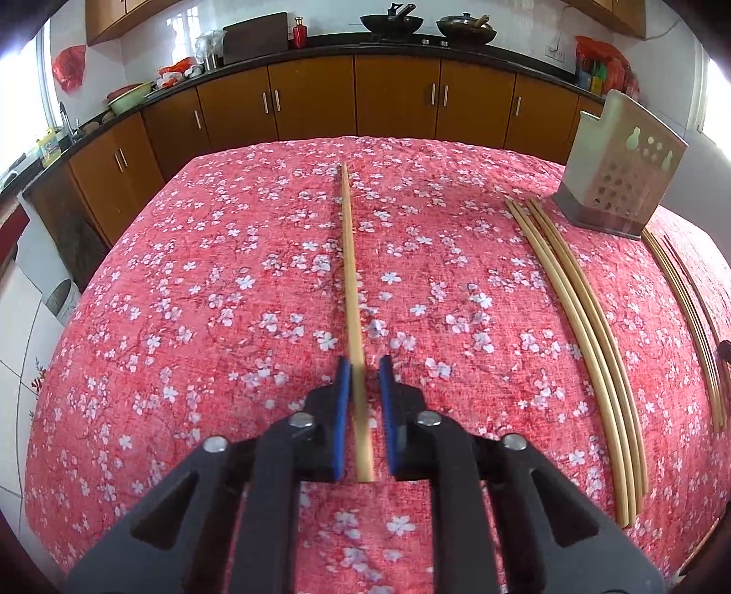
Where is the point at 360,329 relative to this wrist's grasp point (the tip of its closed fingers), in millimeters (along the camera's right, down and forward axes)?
(-2, -19, 10)

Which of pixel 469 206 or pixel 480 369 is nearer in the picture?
pixel 480 369

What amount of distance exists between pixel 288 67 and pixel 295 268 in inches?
48.02

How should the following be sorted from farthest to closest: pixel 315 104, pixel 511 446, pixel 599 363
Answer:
pixel 315 104 → pixel 599 363 → pixel 511 446

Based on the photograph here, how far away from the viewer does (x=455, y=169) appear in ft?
0.85

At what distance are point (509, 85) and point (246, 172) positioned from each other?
1.32 m

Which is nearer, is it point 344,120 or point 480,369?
point 480,369

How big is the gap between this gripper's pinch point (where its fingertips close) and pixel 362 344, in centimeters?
1.4

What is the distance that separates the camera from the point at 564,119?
0.96 m

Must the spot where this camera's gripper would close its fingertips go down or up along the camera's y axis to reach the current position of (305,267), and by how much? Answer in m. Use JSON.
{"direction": "up", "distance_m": 0.054}

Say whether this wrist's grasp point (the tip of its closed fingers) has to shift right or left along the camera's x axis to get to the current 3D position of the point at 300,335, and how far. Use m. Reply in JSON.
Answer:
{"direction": "left", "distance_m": 0.032}

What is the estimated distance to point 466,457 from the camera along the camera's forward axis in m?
0.06

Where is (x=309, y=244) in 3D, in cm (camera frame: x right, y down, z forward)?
(-3.7, -3.6, 18.4)

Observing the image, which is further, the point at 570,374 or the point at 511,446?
the point at 570,374

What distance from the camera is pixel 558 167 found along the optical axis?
0.29 m

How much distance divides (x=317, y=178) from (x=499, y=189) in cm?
17.5

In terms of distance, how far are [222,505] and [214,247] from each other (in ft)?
0.60

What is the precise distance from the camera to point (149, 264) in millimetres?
178

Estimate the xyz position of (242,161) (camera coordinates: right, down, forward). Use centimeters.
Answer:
(-14.5, -16.3, 28.4)

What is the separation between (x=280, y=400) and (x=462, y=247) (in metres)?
0.15

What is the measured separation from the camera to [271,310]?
5.91 inches

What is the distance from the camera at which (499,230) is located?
19.5cm

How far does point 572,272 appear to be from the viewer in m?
0.16

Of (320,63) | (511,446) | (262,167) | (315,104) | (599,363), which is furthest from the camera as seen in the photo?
(315,104)

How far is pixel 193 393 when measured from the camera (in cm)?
11.7

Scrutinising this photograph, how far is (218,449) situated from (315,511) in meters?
0.06

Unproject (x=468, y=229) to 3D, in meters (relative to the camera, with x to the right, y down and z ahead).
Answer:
(0.077, -0.052, 0.195)
